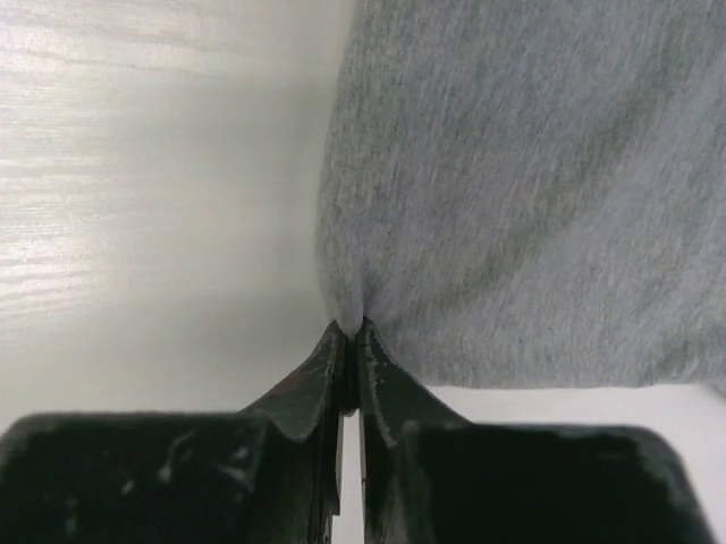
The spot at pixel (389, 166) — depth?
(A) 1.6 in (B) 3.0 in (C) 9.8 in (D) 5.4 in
(D) 5.4 in
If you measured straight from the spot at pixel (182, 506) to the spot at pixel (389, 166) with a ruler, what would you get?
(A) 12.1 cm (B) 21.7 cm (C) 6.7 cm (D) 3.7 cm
(A) 12.1 cm
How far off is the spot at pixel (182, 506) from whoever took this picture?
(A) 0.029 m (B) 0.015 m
(A) 0.029 m
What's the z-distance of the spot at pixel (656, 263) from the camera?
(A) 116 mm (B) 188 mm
(B) 188 mm
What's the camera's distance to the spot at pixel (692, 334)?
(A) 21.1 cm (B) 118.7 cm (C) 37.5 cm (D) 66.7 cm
(A) 21.1 cm
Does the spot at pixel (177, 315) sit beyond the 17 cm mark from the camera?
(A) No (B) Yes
(A) No
